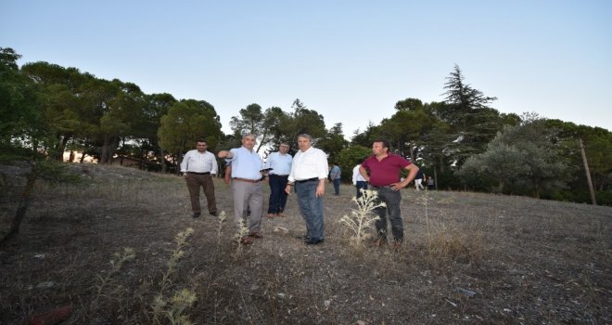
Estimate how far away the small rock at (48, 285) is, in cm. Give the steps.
Edge pixels: (36, 287), (56, 283)
True size ≈ 20.2 cm
Size in the image = sqrt((56 - 36)^2 + (287 - 283)^2) = 20 px
Focal length ≈ 280 px
Distance = focal length * true size / size in the image = 280 * 20.2 / 20 = 282.8 cm
